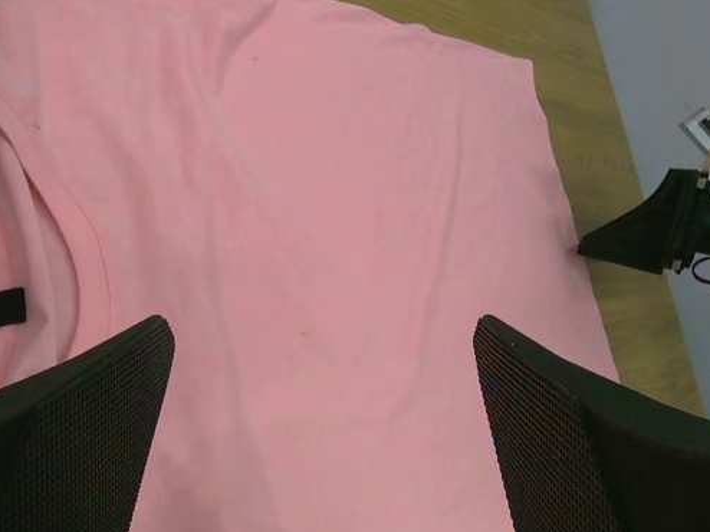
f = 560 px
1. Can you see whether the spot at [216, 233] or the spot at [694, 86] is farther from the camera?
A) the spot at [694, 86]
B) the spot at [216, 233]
A
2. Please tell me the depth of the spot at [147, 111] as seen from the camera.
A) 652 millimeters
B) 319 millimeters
B
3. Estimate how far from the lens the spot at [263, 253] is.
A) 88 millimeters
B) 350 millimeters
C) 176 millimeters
B
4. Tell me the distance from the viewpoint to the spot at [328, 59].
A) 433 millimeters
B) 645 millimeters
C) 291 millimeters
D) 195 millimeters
A
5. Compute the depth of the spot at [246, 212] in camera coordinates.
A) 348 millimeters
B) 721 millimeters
A
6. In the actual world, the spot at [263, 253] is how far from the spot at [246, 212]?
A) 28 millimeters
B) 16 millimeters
A
